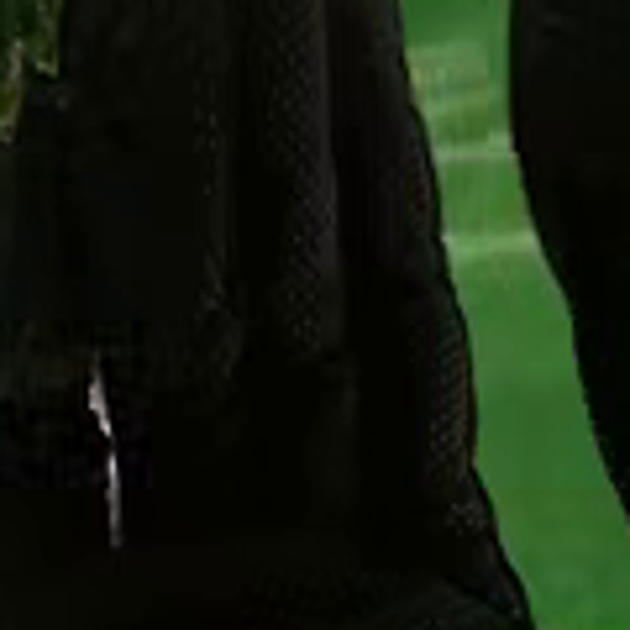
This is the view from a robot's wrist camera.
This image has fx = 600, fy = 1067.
> By what amount is the point at (7, 70) deeper than the point at (559, 606)?
104 centimeters
> Taking depth into account, what's the distance between the point at (501, 238) and the point at (475, 2)?
27 centimeters
> How distant is the point at (559, 606) from the point at (538, 469)?
17 centimeters
> camera to the point at (501, 238) distance pls
124 centimeters
> How far does the camera sit from the point at (538, 469)?
131 centimeters
> Is the point at (475, 2) less than 250 centimeters out from the lens? Yes or no?
yes
> What distance is there between the point at (543, 343) and the point at (7, 70)?
219 centimeters
